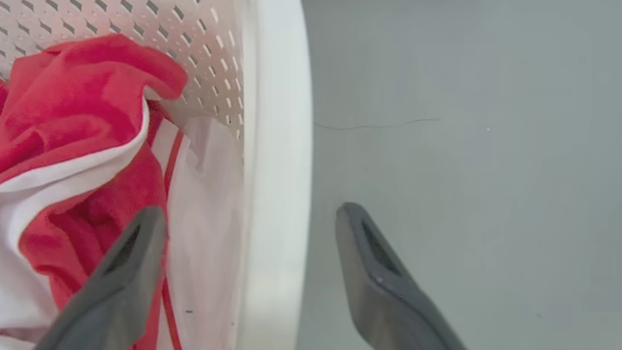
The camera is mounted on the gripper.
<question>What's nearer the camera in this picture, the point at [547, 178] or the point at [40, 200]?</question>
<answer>the point at [40, 200]</answer>
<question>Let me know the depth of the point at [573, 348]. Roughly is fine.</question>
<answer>9 inches, roughly.</answer>
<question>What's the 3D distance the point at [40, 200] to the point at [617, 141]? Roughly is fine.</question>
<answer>roughly 11 inches</answer>
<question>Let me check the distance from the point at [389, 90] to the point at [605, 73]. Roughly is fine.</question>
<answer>approx 5 inches</answer>
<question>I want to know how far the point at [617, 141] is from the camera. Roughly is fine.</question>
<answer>I'd say 10 inches.</answer>
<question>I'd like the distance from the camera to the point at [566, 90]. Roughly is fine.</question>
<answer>Its depth is about 10 inches.</answer>
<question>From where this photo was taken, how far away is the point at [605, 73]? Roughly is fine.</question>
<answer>The point at [605, 73] sits about 10 inches away.</answer>
